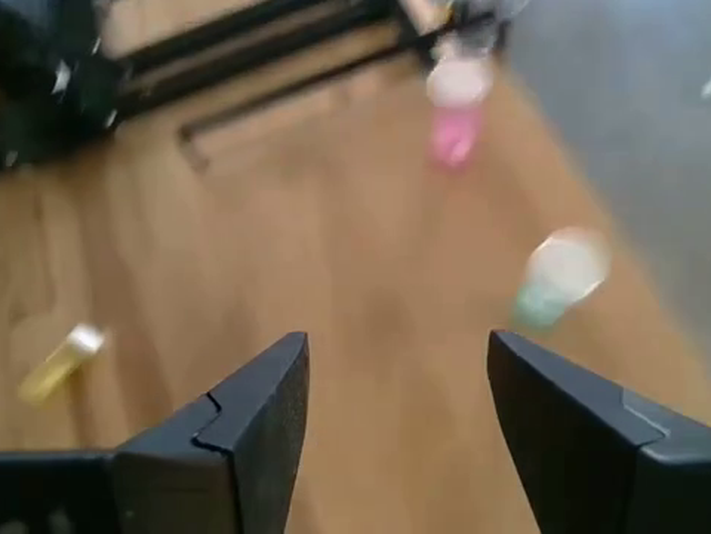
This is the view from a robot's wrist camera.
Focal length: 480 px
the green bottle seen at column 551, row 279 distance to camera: 7 inches
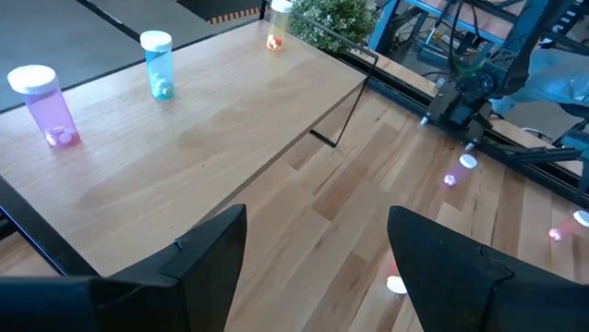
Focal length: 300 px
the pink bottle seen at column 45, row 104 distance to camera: 9 inches
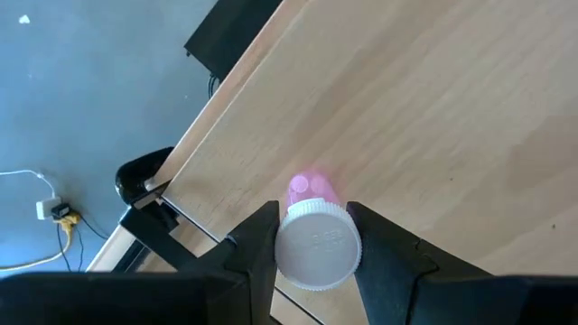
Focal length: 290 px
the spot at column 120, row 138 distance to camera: 48 inches
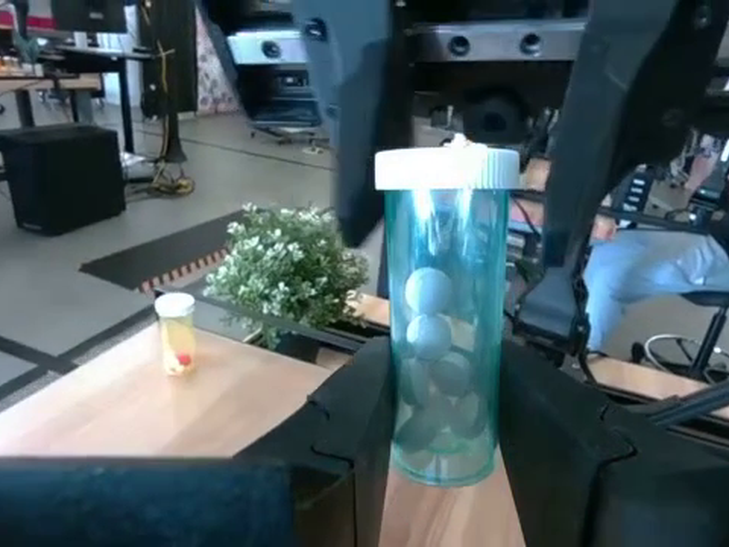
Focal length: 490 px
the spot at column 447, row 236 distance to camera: 3 inches
